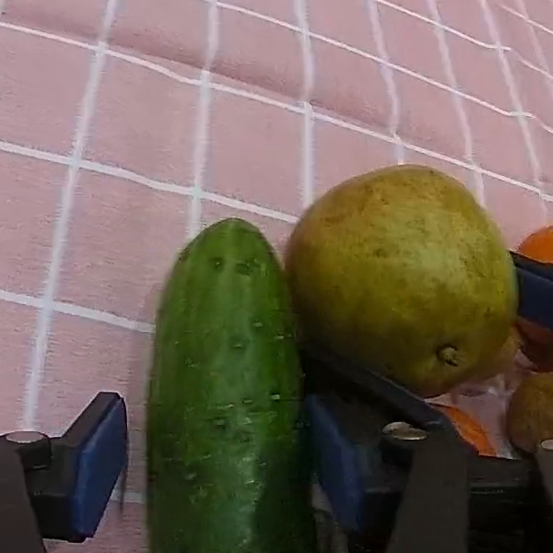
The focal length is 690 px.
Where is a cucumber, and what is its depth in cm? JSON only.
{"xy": [229, 414], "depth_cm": 14.5}
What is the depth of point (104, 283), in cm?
20.7
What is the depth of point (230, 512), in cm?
13.5
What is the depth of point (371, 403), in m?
0.143
